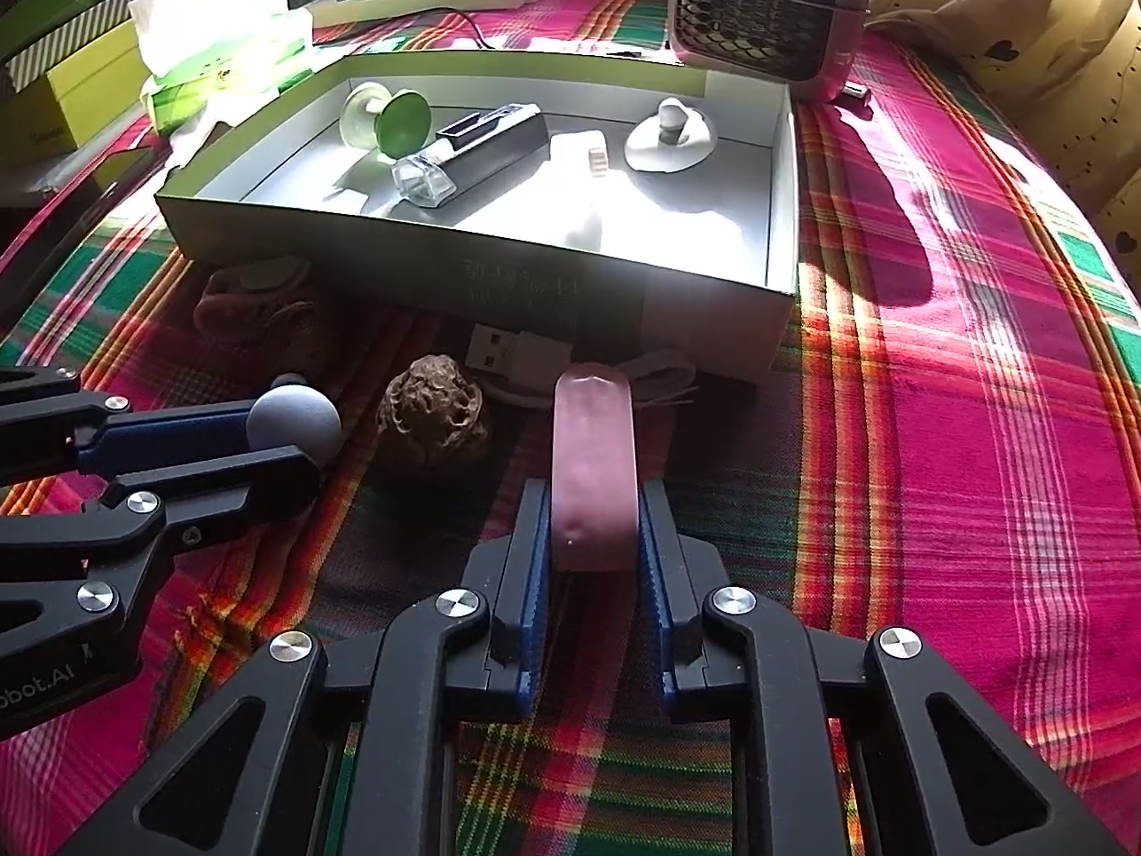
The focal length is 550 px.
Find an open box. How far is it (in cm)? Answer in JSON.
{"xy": [503, 280], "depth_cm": 14.5}
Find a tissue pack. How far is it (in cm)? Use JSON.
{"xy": [219, 22], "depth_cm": 28.1}
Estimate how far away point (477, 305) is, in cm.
15.6
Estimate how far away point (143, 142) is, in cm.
29.9
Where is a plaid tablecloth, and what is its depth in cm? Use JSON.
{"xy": [991, 333], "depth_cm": 16.6}
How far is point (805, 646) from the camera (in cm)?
6.7
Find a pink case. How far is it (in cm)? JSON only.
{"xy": [594, 475], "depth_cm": 11.0}
